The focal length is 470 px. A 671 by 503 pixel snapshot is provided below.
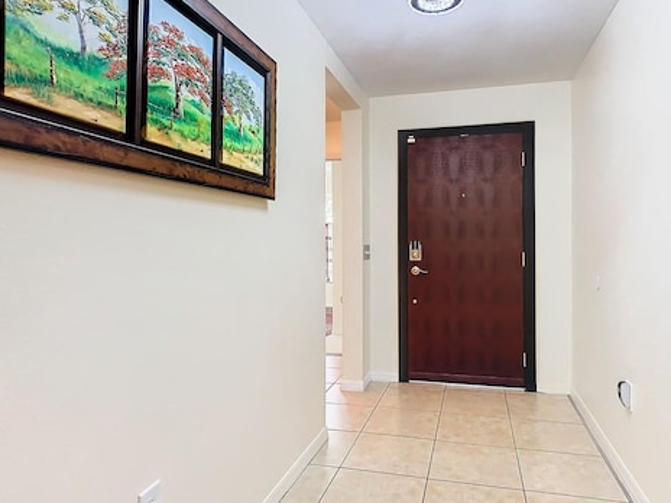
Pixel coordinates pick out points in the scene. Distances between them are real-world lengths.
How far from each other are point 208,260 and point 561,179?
9.71ft

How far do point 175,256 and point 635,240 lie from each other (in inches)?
76.4

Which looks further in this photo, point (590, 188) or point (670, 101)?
point (590, 188)

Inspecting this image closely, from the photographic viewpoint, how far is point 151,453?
1315mm

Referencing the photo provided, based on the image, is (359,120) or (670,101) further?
(359,120)

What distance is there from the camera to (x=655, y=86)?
181cm

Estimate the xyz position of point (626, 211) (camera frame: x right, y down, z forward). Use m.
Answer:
(1.39, -0.19, 2.17)

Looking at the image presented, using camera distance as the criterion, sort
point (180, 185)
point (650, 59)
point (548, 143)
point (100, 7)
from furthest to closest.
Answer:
point (548, 143), point (650, 59), point (180, 185), point (100, 7)

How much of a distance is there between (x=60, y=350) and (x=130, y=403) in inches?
11.3

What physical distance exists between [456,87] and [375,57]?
3.08 feet

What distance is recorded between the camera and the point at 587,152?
295 cm

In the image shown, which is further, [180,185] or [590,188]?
[590,188]

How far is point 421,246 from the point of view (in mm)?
3838

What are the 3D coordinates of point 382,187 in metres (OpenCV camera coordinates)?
(0.40, -0.55, 3.94)

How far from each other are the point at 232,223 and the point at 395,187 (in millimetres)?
2398

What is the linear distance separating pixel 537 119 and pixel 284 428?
116 inches

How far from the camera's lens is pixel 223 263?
5.47ft

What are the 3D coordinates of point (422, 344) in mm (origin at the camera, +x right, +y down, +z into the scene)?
(732, 776, 3857)

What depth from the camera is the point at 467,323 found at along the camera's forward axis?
374 centimetres

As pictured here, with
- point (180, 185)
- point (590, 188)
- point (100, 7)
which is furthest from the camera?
point (590, 188)

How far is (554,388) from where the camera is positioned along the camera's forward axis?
3551mm

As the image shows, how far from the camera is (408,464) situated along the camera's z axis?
2422mm

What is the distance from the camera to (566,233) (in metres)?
3.51
